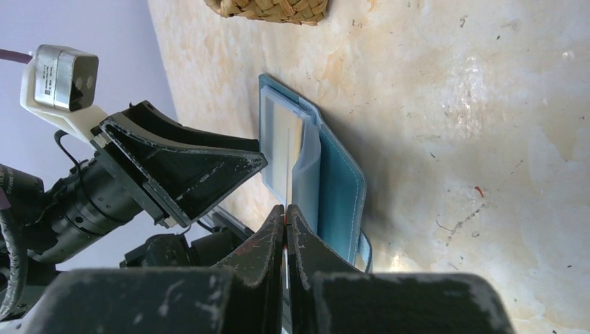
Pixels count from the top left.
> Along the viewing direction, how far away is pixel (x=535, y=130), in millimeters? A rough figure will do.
~103 mm
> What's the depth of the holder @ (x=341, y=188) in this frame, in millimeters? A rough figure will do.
~188 mm
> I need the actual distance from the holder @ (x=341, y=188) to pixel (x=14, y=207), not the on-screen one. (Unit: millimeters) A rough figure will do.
~232 mm
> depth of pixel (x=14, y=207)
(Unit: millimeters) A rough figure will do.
~213 mm
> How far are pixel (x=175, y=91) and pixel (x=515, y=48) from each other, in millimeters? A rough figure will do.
~593 mm
